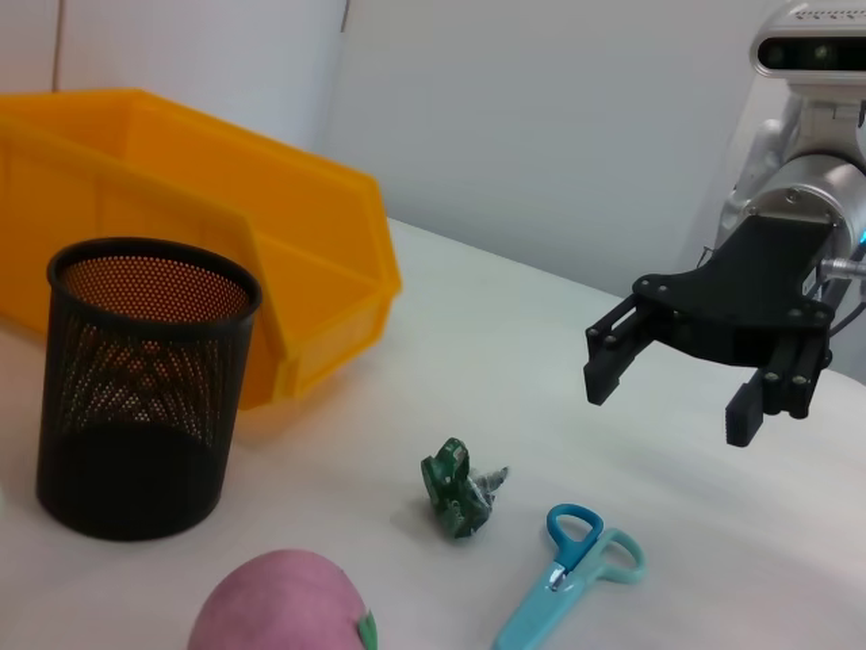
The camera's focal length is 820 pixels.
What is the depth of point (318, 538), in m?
0.374
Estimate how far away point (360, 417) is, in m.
0.478
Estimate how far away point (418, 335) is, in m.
0.605
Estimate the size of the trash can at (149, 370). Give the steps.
Physical size ≈ 12.8 cm
Opposite edges: (140, 539), (156, 240)
Apparent size = √((156 - 140)² + (539 - 240)²) = 299 px
